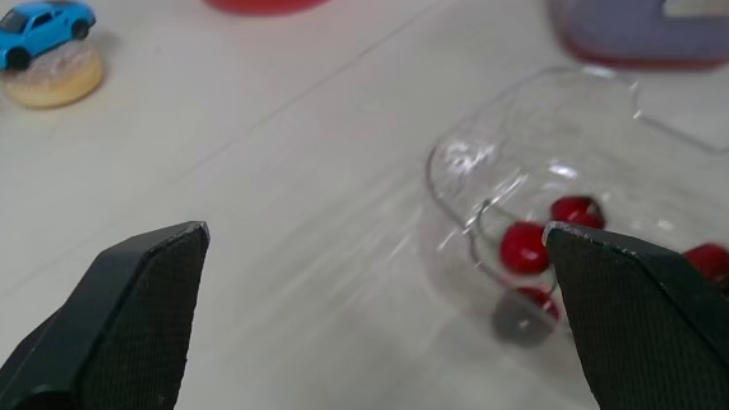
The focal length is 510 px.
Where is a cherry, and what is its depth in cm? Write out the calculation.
Location: (524, 254)
Opposite edges: (524, 222), (524, 273)
Span in the image = 273 - 222 = 51 px
Real span ≈ 2.8 cm
Distance from the camera = focal length × real span / span in the image = 510 × 2.8 / 51 = 28.0 cm
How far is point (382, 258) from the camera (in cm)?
29.2
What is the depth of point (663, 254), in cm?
7.3
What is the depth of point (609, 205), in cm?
31.0
